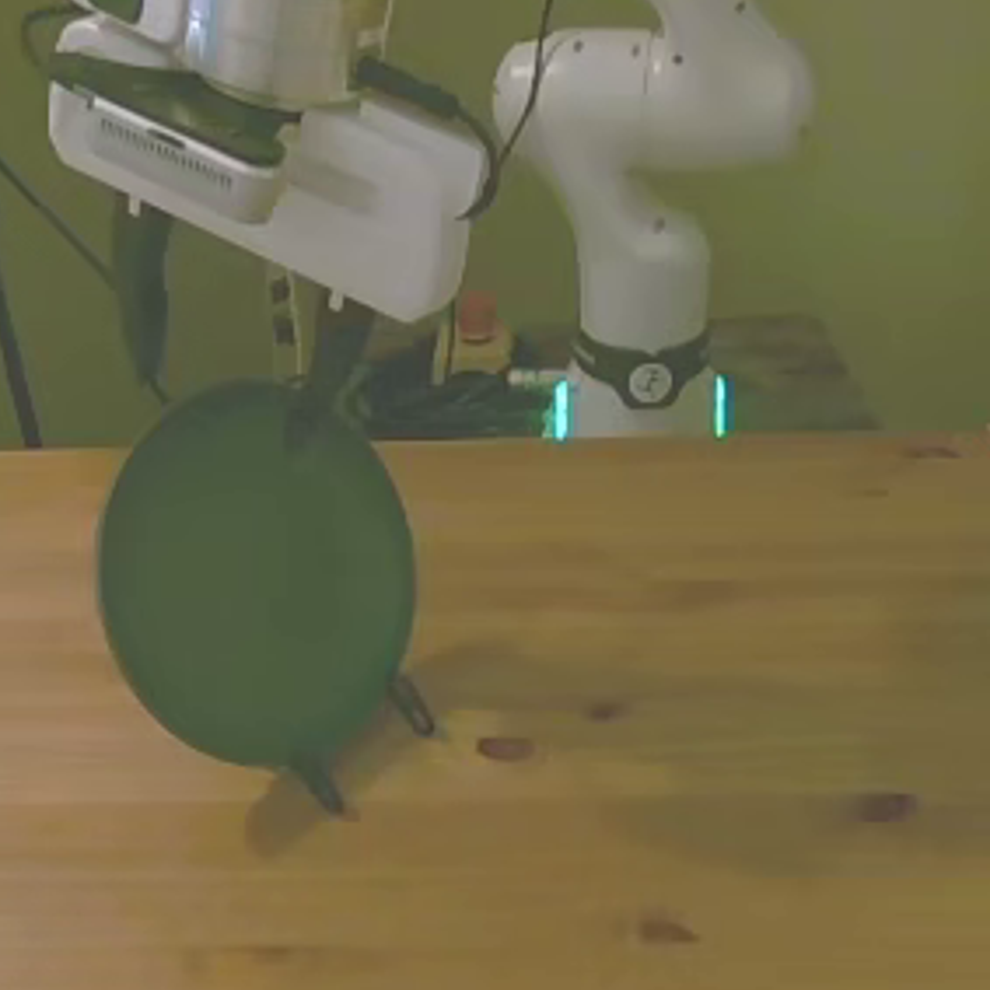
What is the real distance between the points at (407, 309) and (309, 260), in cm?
4.9
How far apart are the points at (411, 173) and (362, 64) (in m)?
0.05
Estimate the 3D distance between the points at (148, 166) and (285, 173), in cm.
7.1
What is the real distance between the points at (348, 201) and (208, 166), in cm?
6.9
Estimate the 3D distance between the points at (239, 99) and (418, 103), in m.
0.07
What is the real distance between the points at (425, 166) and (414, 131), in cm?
1.8
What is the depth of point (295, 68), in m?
0.52
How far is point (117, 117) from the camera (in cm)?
59.1
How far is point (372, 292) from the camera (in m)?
0.57
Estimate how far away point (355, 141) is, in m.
0.54
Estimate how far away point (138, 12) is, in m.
0.54
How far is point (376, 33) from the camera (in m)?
0.54
